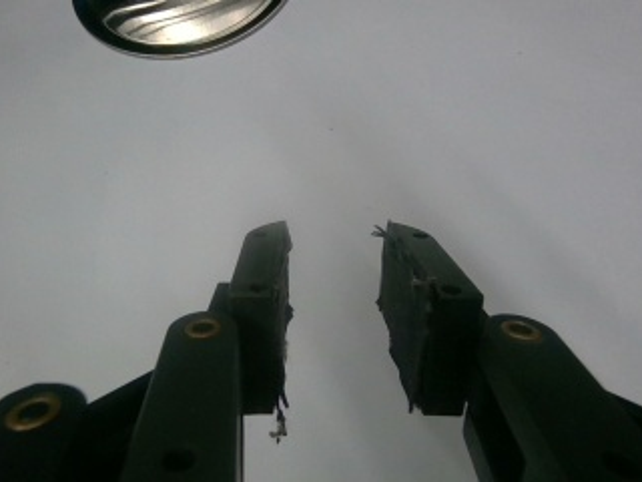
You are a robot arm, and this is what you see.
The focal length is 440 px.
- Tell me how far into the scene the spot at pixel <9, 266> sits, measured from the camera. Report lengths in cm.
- 20.5 centimeters.
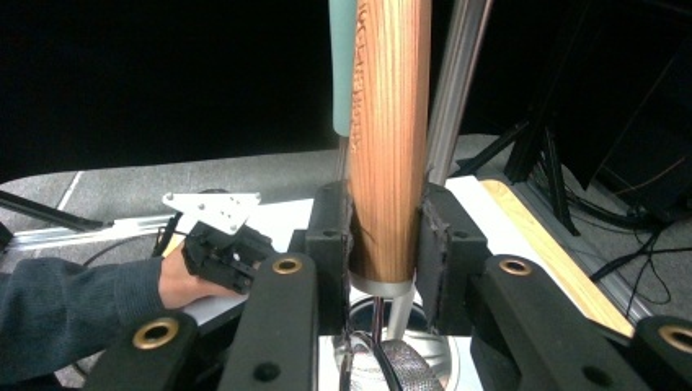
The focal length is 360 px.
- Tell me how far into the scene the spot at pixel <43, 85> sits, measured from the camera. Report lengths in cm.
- 106.0 centimeters.
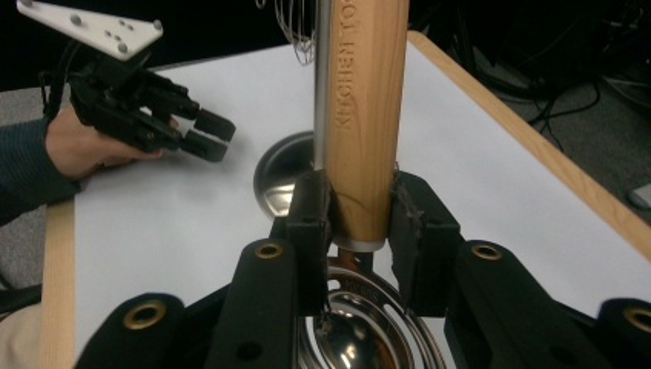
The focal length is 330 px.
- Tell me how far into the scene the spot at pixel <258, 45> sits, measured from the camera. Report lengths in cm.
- 140.9 centimeters.
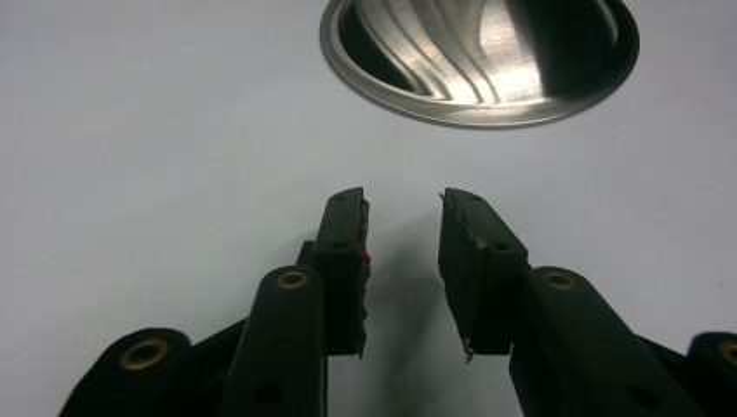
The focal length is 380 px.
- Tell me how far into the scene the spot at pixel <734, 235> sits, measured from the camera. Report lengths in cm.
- 11.4 centimeters.
